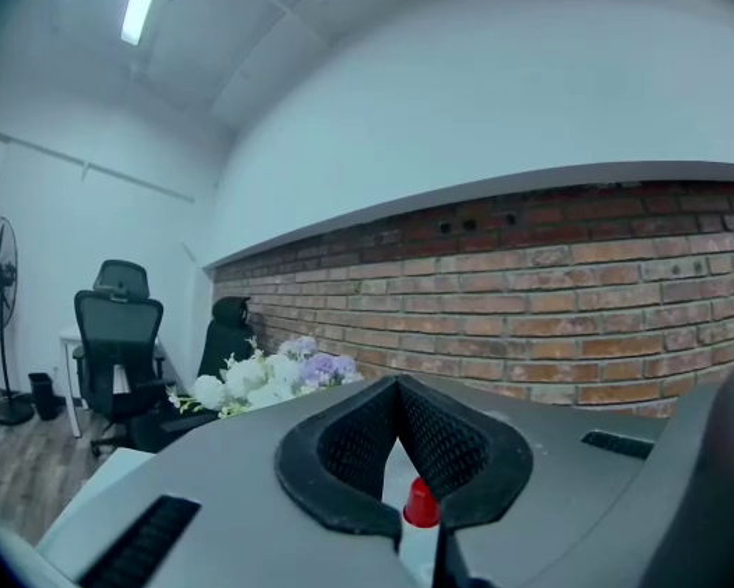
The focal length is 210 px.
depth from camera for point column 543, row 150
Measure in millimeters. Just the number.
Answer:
310
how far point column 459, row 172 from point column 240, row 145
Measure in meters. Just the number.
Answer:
2.410
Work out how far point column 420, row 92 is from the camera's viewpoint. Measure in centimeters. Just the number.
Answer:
51.7
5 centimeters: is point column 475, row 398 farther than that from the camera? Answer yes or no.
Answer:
yes
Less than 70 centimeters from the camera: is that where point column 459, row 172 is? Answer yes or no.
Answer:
yes
